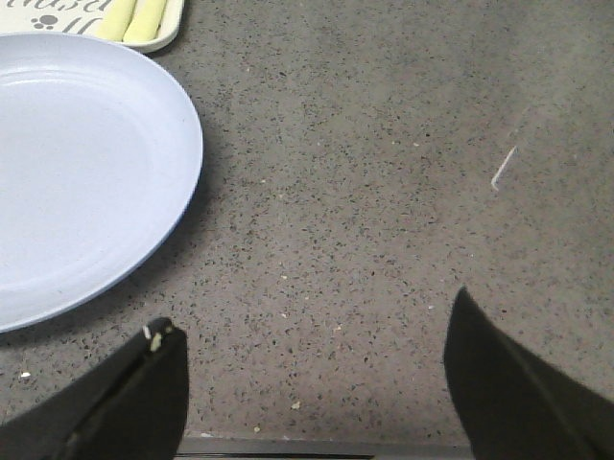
Prompt: How much depth separates the surface at (449, 288) from the surface at (443, 57)? Report lengths in centimetres. Just the number.
Response: 12.6

Prompt: Seen from the camera, which is farther off, the surface at (463, 409) or the surface at (390, 57)?
Response: surface at (390, 57)

Prompt: Could you estimate how far the surface at (16, 195) is from the camera? Report lengths in centimetres. Just the number.
Response: 29.6

Prompt: Tell me whether the surface at (326, 69) is closer to the camera than the surface at (393, 224). (yes/no)
Response: no

Prompt: Tell me how far it is between the surface at (390, 57) and the surface at (326, 69). Report lengths in centimetres. Just the number.
Response: 6.0

